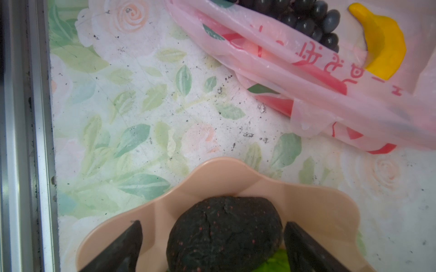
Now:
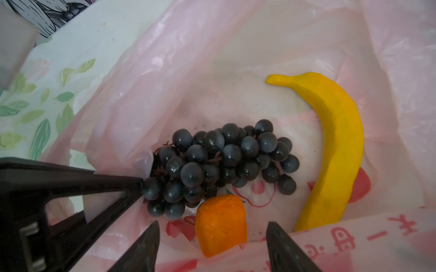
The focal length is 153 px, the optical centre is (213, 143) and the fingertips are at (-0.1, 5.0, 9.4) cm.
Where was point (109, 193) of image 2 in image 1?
out of view
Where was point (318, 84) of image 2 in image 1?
[388, 26]
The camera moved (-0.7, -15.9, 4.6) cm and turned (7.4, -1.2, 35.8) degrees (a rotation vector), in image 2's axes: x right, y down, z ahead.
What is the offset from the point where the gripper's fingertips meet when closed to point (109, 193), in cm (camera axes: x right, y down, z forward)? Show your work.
In image 1: out of view, so can't triangulate
Estimated depth ≈ 11.4 cm
Right of the camera ≈ -7.8 cm
Down from the camera ≈ 3.4 cm
From the fingertips = (right, down, depth) − fingertips = (-7.8, 3.4, 11.4) − (-0.1, 5.0, 9.4) = (-7.7, -1.6, 2.0) cm
Between the fingers? no
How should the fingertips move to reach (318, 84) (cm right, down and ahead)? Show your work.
In image 1: (388, 26)
Lens distortion: small
Corrected for the turn = (388, 26) rotated by (-7.4, 1.2, -35.8) degrees = (288, -18)
Parallax in y = -18 − 84 = -102 px
Pixels from centre = -18 − 143 = -161 px
Depth = (focal length × move down − pixels from centre × move ahead) / parallax = (153 × (-15.9) − (-161) × 4.6) / (-102) = (-2432.7 − (-740.6)) / (-102) = -1692.1 / (-102) = 16.6 cm
Right of the camera ≈ 11.4 cm
Down from the camera ≈ -6.1 cm
From the fingertips = (right, down, depth) − fingertips = (11.4, -6.1, 16.6) − (-0.1, 5.0, 9.4) = (11.5, -11.1, 7.2) cm
Between the fingers? no
